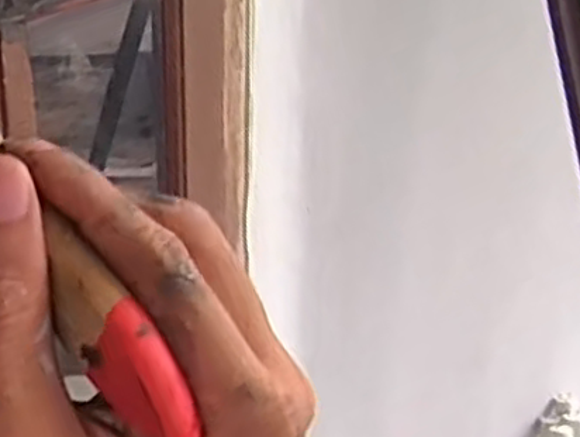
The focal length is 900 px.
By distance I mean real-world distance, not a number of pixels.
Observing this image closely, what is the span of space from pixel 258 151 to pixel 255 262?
0.085 meters

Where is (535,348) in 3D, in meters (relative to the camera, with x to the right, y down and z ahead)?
(0.304, 0.161, 1.156)

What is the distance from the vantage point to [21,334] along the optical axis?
0.604ft

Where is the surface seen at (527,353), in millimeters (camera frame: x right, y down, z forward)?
(294, 167, 1158)

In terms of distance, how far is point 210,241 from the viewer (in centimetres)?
21.5

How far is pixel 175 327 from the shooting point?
190mm

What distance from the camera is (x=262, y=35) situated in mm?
639

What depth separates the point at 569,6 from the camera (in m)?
0.807

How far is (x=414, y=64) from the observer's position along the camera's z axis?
2.780 feet

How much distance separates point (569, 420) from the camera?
1.217 m

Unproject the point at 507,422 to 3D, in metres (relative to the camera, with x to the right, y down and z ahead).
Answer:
(0.285, 0.267, 1.228)

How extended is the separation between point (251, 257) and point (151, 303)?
48.4 centimetres

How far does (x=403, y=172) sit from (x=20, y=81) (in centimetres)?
56.0

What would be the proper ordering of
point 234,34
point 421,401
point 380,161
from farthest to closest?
point 421,401, point 380,161, point 234,34

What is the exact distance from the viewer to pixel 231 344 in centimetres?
19.3

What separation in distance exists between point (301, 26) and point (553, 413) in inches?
29.66

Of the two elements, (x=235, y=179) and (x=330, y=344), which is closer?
(x=235, y=179)

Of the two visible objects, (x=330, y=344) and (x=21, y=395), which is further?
(x=330, y=344)

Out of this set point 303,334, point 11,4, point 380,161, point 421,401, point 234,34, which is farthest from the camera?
point 421,401

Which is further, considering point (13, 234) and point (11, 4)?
point (11, 4)

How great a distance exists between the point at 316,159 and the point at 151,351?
57.5 cm

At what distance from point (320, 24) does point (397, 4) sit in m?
0.118

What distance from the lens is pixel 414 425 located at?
3.867ft
